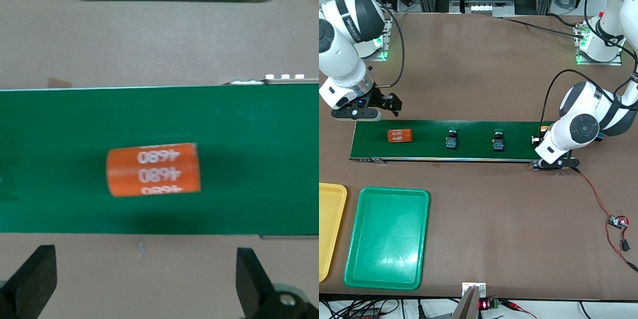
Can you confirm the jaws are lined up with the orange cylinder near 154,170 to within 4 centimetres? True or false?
true

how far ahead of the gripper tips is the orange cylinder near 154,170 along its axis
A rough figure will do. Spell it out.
eleven centimetres

